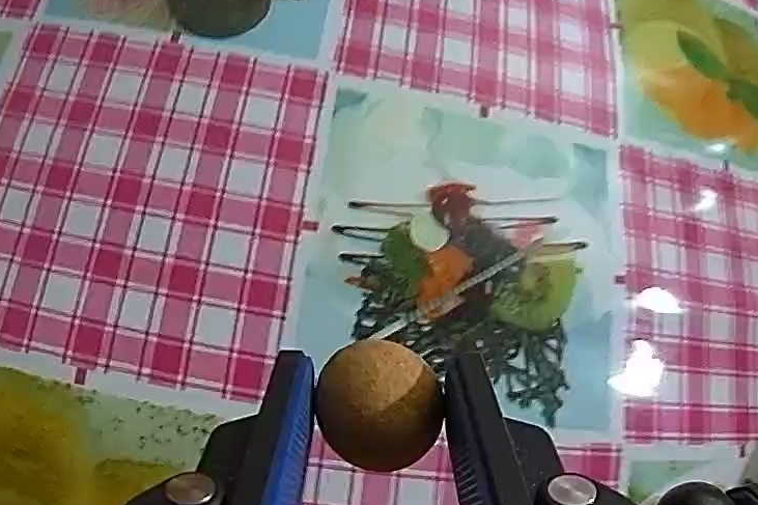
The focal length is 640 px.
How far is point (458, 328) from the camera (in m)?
0.213
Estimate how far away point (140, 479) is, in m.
0.173
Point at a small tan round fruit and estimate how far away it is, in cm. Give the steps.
Pixel: (374, 395)
Opposite edges: (379, 340), (379, 471)
Apparent size = 471 - 340 = 131 px
Actual size: about 2.6 cm
Depth = focal length * actual size / apparent size = 640 * 2.6 / 131 = 12.7 cm
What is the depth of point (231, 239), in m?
0.210
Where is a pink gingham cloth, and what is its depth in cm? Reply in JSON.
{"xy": [478, 2], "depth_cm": 26.9}
